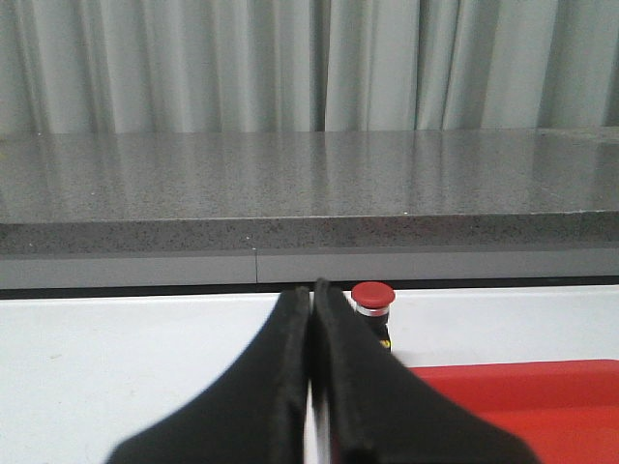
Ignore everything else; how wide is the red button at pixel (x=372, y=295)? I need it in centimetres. Around 3.6 centimetres, I'd say.
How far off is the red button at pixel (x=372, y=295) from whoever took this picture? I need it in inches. Maybe 16.3 inches.
